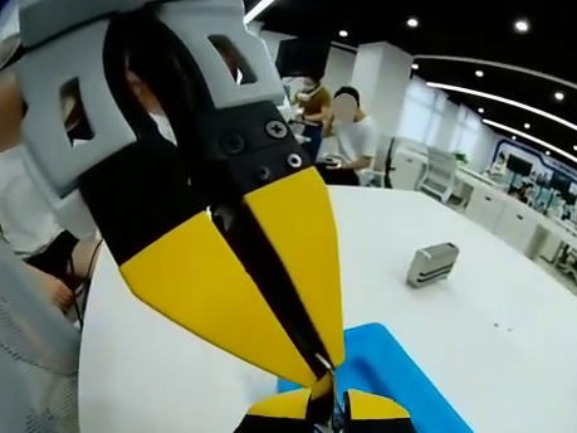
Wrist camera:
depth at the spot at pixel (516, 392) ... 7.7 in
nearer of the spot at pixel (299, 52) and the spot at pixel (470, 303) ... the spot at pixel (470, 303)
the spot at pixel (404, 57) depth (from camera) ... 133.3 in
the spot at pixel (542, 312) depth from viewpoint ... 14.2 in
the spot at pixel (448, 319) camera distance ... 13.2 in
